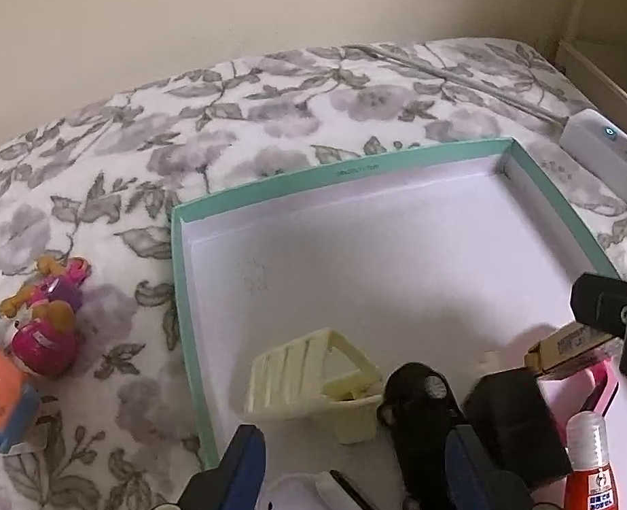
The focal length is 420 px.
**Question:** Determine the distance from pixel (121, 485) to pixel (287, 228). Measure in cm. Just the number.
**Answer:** 17.3

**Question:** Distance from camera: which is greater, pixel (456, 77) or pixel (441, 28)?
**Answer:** pixel (441, 28)

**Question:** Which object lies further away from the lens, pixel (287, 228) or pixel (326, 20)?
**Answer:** pixel (326, 20)

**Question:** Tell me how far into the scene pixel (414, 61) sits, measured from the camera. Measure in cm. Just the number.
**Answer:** 38.0

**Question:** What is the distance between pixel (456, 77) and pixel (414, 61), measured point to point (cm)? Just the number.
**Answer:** 4.6

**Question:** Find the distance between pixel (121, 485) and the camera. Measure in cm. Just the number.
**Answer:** 16.9

